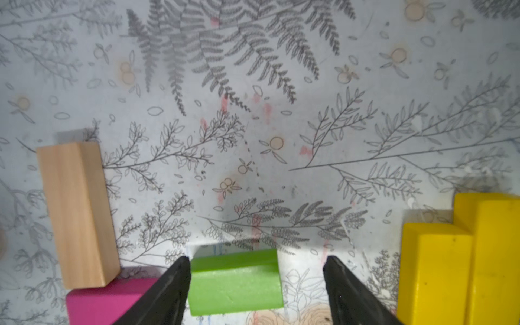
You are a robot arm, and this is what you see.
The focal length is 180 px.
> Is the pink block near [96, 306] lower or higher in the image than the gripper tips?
In the image, the pink block near [96, 306] appears lower than the gripper tips.
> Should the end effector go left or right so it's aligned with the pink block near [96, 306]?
It's left for the pink block near [96, 306].
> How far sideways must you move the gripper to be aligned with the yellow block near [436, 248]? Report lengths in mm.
103 millimetres right, more or less.
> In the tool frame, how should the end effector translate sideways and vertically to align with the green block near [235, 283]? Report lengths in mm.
The gripper should go 14 millimetres left and 27 millimetres down.
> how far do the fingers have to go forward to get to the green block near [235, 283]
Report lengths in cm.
About 0.8 centimetres, forward only.
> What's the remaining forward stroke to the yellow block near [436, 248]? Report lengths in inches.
Still 0.5 inches.
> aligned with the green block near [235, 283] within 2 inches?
yes
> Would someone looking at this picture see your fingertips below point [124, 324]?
No.
